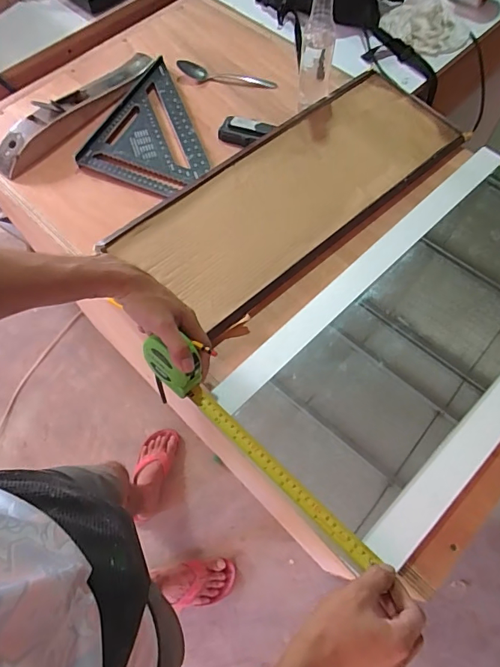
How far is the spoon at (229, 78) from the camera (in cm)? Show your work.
Opposite edges: (176, 64), (275, 88)
True size across the view ≈ 19.9 cm
Size in pixels = √((275 - 176)² + (88 - 64)²) = 102 px
Focal length ≈ 430 px
Distance from the camera = focal length × true size / size in pixels = 430 × 19.9 / 102 = 83.9 cm
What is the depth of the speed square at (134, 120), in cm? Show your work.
Opposite edges: (165, 64), (79, 167)
True size across the view ≈ 24.3 cm
Size in pixels = √((165 - 79)² + (167 - 64)²) = 134 px
Distance from the camera = focal length × true size / size in pixels = 430 × 24.3 / 134 = 78.0 cm
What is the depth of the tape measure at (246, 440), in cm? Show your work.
Opposite edges: (142, 346), (382, 562)
True size across the view ≈ 37.4 cm
Size in pixels = √((382 - 142)² + (562 - 346)²) = 323 px
Distance from the camera = focal length × true size / size in pixels = 430 × 37.4 / 323 = 49.8 cm
